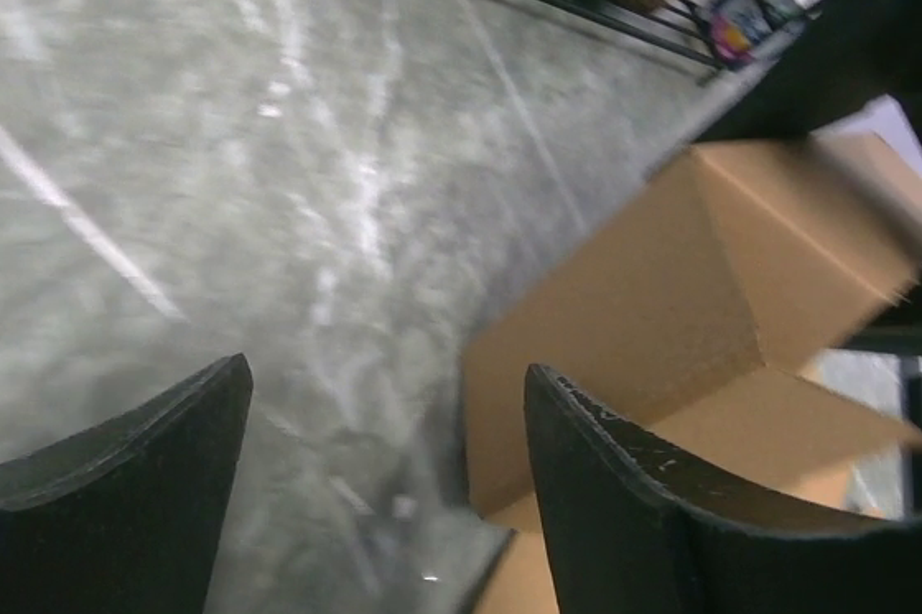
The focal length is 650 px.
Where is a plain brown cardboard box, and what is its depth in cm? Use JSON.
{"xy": [749, 259], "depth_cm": 13.0}
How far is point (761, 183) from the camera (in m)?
0.141
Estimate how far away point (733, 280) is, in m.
0.123
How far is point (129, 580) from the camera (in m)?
0.089
